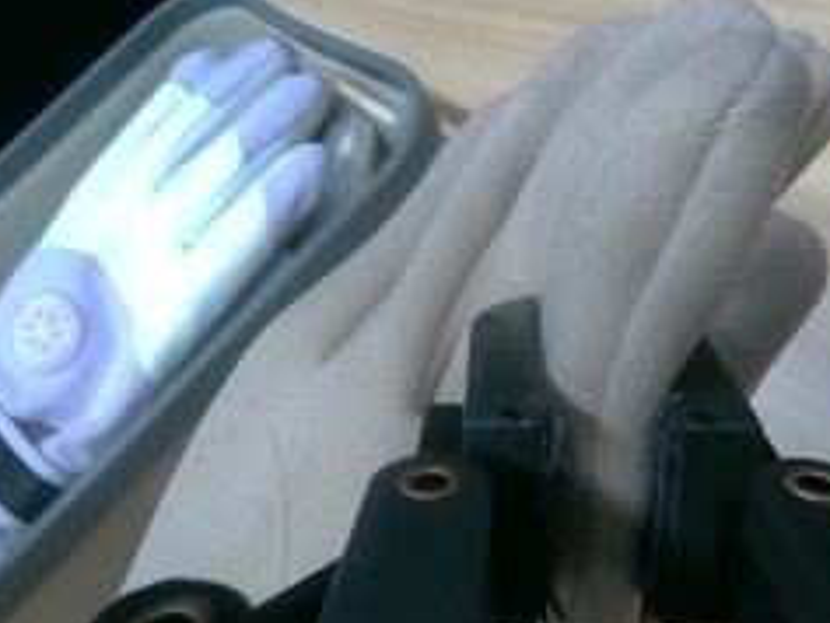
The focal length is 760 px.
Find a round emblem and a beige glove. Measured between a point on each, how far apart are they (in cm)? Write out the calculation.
Round emblem: at (47, 334), depth ≈ 27.6 cm
Beige glove: at (600, 190), depth ≈ 8.9 cm
Difference in the image plane ≈ 17.8 cm
Depth difference = 27.6 − 8.9 = 18.7 cm
Distance = √(difference in the image plane² + depth difference²) = √(17.8² + 18.7²) = 25.8 cm
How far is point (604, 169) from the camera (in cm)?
9.0
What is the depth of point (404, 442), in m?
0.126
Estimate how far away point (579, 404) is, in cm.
8.8
